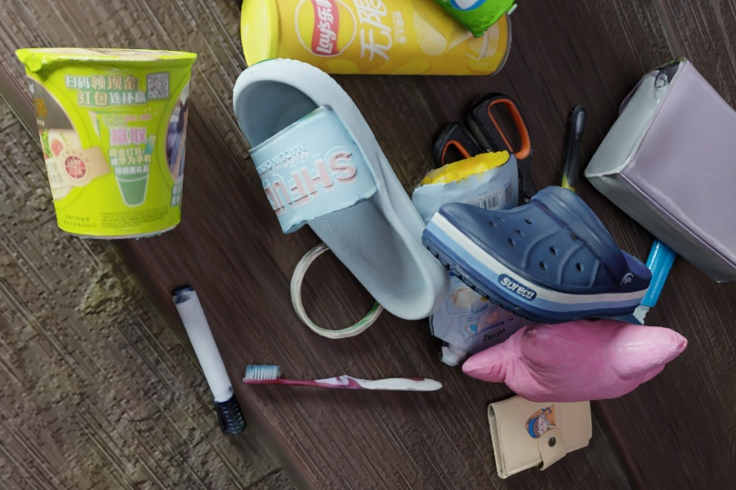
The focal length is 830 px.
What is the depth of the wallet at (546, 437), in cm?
84.7
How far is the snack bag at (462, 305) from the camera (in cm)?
73.5
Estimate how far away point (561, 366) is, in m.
0.70
